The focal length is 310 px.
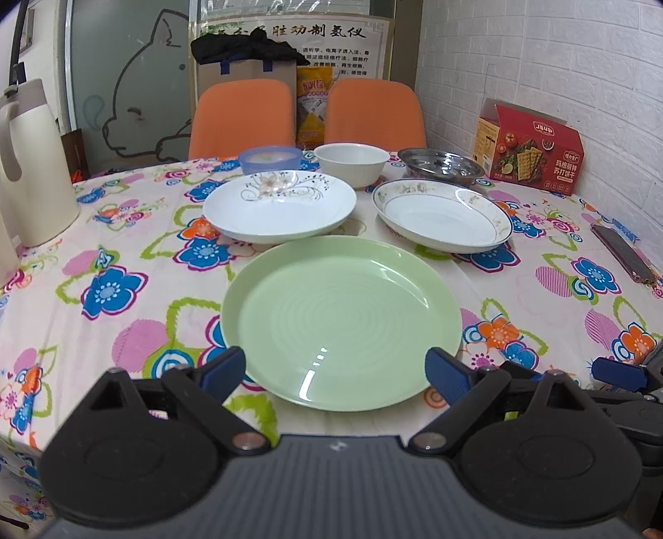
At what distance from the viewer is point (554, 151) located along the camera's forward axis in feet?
1.60

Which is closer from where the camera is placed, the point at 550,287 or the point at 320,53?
the point at 550,287

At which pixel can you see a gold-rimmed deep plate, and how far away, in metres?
[441, 217], 0.385 metres

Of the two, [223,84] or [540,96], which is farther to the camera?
[223,84]

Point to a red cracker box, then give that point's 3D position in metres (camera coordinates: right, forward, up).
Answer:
[533,151], at (0.382, 0.496, 0.250)

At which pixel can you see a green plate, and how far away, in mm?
(340, 319), 240 mm

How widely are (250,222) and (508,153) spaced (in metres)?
0.49

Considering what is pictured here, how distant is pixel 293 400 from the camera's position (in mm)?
167

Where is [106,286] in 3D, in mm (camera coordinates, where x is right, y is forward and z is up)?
(-241, 248, -11)

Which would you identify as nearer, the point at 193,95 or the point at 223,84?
the point at 223,84

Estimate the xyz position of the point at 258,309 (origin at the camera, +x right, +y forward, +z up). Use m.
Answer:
(-0.068, 0.242, -0.027)

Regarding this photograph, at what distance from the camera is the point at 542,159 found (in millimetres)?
503

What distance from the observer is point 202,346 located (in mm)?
208

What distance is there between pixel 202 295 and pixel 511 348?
0.872ft

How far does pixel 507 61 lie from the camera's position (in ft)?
2.16

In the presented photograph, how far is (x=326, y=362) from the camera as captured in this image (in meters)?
0.21

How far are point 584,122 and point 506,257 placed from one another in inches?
19.86

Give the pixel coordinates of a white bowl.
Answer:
(352,163)

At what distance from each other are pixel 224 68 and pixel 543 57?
1.14 meters

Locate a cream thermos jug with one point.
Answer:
[29,165]

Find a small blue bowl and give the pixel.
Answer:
(269, 159)

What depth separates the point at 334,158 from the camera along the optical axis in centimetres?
47.5

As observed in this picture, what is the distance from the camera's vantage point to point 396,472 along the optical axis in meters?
0.05
